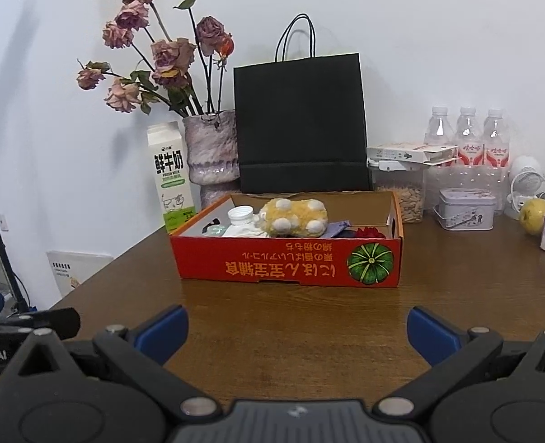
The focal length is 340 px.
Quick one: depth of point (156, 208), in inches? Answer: around 36.0 in
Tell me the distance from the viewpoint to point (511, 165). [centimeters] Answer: around 57.1 cm
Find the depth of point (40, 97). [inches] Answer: around 36.4 in
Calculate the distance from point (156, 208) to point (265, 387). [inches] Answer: around 28.9 in
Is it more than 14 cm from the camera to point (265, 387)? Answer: yes
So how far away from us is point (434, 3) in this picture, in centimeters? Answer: around 53.3 cm
